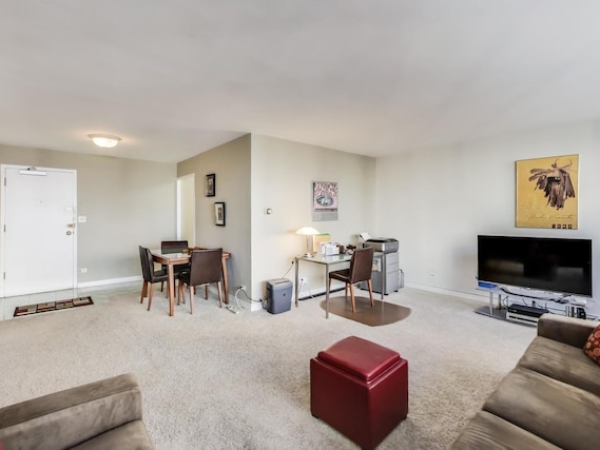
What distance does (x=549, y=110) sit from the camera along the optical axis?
3280 mm

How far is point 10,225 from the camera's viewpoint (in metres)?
4.68

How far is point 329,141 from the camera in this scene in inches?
180

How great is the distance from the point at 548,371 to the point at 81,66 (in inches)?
142

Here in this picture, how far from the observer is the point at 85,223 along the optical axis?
531 cm

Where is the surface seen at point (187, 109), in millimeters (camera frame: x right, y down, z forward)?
(-1159, -1187, 3115)

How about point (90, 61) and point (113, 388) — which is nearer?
point (113, 388)

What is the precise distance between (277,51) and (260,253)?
268 centimetres

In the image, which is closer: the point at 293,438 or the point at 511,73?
the point at 293,438

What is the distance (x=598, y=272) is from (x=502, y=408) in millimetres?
3351

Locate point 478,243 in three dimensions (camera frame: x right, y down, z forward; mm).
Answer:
(2415, 257, 4239)

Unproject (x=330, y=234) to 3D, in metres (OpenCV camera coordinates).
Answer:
(0.50, 0.16, 5.08)

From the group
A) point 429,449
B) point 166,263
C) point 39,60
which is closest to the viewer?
point 429,449

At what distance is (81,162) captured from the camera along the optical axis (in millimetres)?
5254

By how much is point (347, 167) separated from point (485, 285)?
2.74m

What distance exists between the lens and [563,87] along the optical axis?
8.93 ft

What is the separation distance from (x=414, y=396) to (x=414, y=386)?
0.47 ft

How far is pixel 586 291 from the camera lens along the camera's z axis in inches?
135

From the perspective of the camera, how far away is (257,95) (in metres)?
2.79

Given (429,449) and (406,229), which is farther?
(406,229)

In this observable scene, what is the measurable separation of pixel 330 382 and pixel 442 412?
0.81 metres

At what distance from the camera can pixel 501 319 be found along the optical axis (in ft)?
12.4

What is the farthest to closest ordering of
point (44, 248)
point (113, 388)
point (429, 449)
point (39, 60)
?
point (44, 248) > point (39, 60) > point (429, 449) > point (113, 388)
